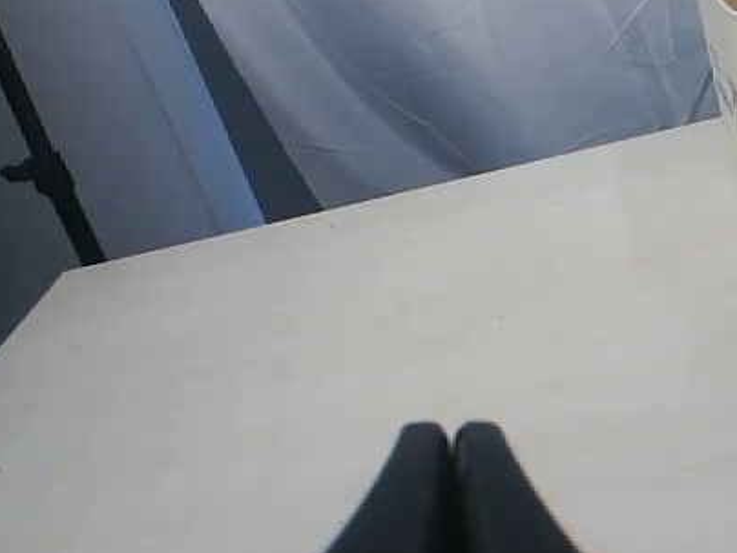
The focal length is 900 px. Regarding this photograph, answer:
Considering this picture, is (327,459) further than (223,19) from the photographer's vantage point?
No

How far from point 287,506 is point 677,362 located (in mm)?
200

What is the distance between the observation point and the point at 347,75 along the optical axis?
0.929 metres

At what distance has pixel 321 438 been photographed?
18.52 inches

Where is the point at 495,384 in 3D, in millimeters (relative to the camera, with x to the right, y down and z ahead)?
(66, 56, 463)

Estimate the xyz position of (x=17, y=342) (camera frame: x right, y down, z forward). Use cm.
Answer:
(-25.8, 4.8, 69.7)

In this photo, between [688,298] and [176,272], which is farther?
[176,272]

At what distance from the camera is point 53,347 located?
671mm

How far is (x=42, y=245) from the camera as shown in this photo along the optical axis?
113.9cm

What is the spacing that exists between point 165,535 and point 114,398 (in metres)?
0.151

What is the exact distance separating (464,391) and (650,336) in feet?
0.328

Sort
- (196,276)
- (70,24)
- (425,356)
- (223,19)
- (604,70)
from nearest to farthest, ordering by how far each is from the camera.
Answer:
(425,356) → (196,276) → (604,70) → (223,19) → (70,24)

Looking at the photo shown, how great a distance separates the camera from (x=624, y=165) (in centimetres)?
63.1

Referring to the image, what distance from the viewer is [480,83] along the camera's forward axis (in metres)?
0.861

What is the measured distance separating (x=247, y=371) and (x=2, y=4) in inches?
28.03

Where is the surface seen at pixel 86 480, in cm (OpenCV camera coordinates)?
(-15.1, 11.0, 50.9)

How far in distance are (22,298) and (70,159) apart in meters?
0.191

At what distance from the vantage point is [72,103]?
1120mm

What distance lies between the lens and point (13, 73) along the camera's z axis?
0.828m

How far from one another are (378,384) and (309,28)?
518mm

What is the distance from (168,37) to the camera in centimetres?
106.1

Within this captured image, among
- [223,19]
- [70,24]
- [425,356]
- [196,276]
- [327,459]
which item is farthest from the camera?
[70,24]

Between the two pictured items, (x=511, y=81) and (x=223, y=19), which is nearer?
(x=511, y=81)
